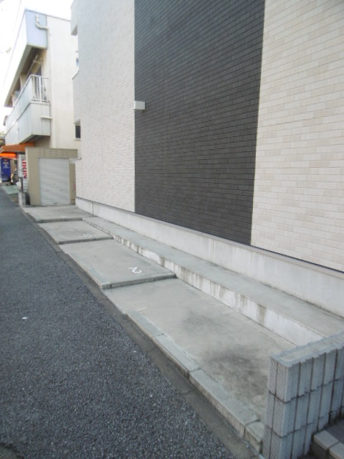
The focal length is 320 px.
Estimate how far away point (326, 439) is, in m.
1.738
